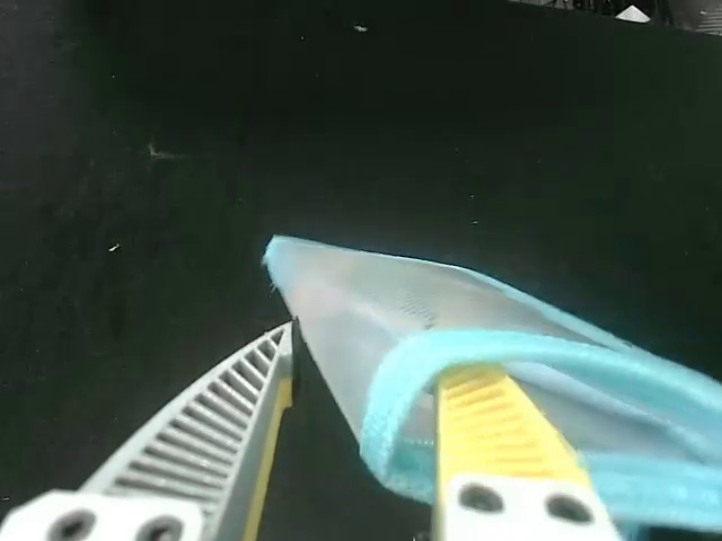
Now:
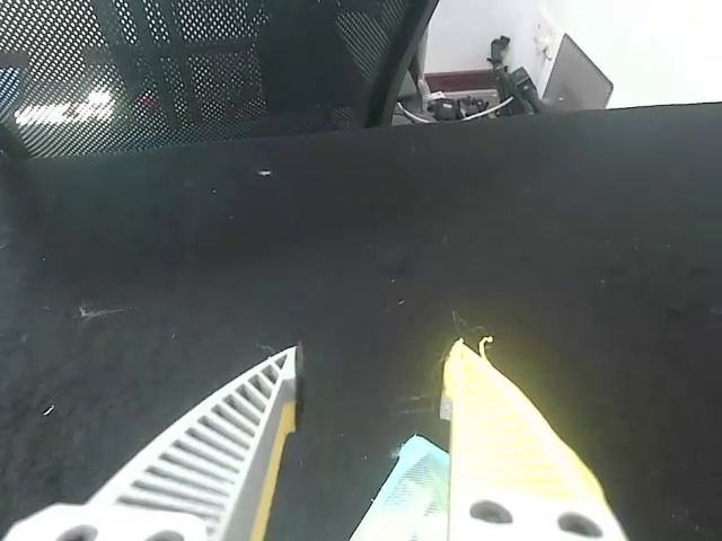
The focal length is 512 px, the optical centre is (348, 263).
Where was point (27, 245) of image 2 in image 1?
[97, 53]
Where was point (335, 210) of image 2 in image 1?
[430, 96]
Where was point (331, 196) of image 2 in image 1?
[428, 78]
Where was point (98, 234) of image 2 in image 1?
[173, 60]
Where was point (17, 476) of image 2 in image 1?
[79, 303]
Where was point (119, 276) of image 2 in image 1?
[191, 117]
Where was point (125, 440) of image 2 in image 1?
[184, 294]
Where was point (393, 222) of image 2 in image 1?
[489, 128]
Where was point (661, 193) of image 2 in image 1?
out of view
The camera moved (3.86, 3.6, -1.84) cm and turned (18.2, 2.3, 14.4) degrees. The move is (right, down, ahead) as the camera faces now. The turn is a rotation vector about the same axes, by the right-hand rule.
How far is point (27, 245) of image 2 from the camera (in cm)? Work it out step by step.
In image 1: (97, 53)
Lens distortion: small
Corrected for the turn = (97, 53) rotated by (-18.2, -2.3, -14.4) degrees = (63, 290)
Disparity in y = 290 - 245 = 45 px
Pixels from centre = 290 - 263 = 27 px
Depth = (focal length * move down - pixels from centre * move ahead) / disparity = (512 * 3.6 - 27 * (-1.84)) / 45 = (1843.2 - (-49.68)) / 45 = 1892.88 / 45 = 42.1 cm
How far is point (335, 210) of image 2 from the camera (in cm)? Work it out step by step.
In image 1: (430, 96)
Lens distortion: small
Corrected for the turn = (430, 96) rotated by (-18.2, -2.3, -14.4) degrees = (384, 251)
Disparity in x = 384 - 335 = 49 px
Pixels from centre = 384 - 348 = 36 px
Depth = (focal length * move right - pixels from centre * move ahead) / disparity = (512 * 3.86 - 36 * (-1.84)) / 49 = (1976.32 - (-66.24)) / 49 = 2042.56 / 49 = 41.7 cm
